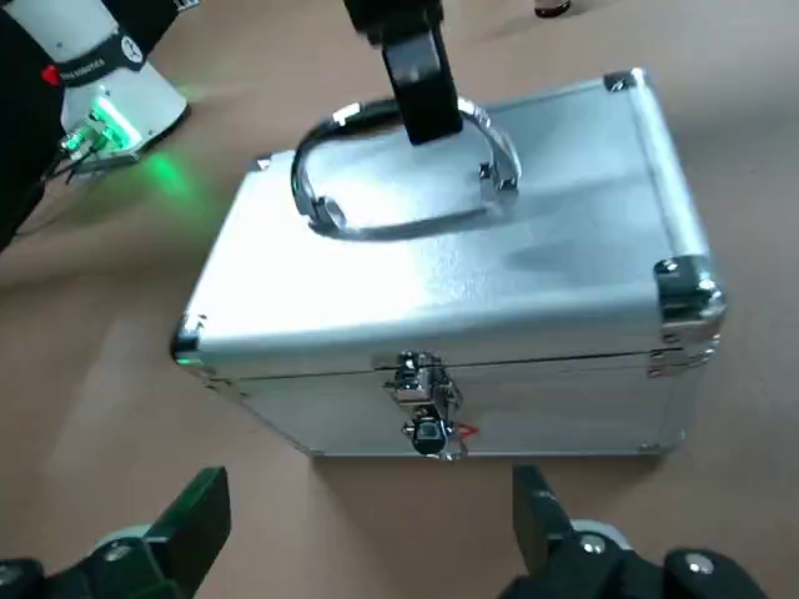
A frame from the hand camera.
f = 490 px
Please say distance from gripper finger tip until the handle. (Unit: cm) 15.8 centimetres
